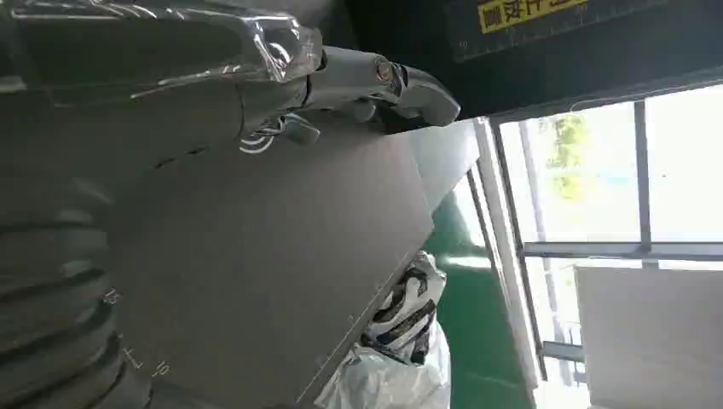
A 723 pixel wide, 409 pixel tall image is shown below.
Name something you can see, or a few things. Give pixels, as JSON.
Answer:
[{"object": "plate", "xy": [257, 256]}, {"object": "parcel", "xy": [401, 359]}]

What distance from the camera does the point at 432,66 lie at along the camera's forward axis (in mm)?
301
